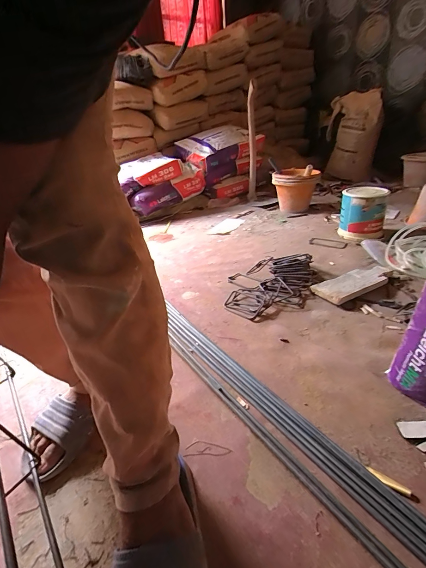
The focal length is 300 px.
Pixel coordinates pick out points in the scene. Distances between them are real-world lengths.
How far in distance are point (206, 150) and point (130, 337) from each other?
2.042m

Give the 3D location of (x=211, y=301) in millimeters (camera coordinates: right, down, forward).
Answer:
(-5, 56, 967)

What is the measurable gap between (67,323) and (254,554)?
377mm

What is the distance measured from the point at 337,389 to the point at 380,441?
12.3cm

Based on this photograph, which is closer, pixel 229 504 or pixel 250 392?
pixel 229 504

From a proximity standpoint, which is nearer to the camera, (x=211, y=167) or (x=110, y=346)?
(x=110, y=346)

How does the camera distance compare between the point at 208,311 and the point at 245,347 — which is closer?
the point at 245,347

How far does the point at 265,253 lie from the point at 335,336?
58.7 centimetres

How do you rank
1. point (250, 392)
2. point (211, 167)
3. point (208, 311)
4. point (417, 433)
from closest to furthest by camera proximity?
point (417, 433), point (250, 392), point (208, 311), point (211, 167)

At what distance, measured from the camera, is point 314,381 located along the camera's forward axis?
642mm

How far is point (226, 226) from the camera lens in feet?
5.652

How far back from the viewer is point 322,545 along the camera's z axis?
39.4 centimetres

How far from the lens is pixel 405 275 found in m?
1.048

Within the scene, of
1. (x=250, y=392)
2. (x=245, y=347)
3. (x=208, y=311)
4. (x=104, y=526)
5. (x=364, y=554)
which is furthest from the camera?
(x=208, y=311)

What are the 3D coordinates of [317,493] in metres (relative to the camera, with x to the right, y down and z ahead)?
(0.153, 0.306, 0.440)

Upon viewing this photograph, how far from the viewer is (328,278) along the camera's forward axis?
3.397ft

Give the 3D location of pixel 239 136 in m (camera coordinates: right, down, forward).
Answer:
(0.193, -1.069, 2.187)

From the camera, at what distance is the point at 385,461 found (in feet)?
1.574

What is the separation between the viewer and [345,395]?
1.972 ft

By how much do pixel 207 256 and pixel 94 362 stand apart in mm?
1035

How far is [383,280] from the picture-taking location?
3.038 ft

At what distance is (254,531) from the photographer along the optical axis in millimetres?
411

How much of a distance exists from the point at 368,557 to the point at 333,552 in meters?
0.041
